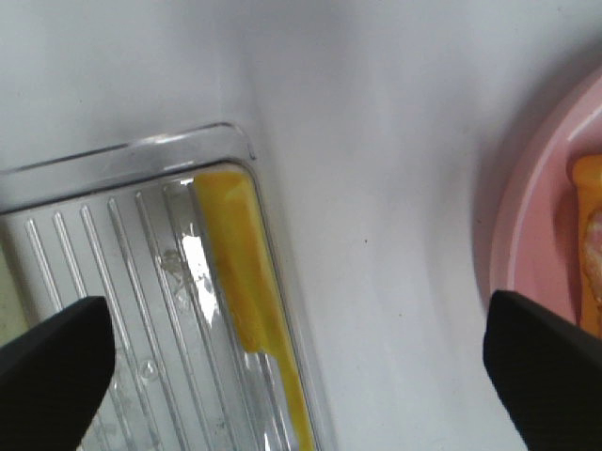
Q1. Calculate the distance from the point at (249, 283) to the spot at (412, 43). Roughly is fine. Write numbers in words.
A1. Thirteen centimetres

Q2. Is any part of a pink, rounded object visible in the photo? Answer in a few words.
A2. Yes, at the right edge.

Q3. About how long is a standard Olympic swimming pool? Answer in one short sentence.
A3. An Olympic swimming pool is 50 metres long.

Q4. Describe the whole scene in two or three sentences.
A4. A pale surface is seen from above, with two dark gripper tips reaching in from the lower left and lower right. On the left is a clear or greyish ridged tray with a yellow-orange strip along one side. On the right, part of a round pink dish holds something orange.

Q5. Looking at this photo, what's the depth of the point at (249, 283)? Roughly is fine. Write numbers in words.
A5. Twenty centimetres

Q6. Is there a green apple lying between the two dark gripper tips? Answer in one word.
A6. No

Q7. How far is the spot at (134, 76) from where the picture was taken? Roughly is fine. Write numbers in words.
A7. Nineteen centimetres

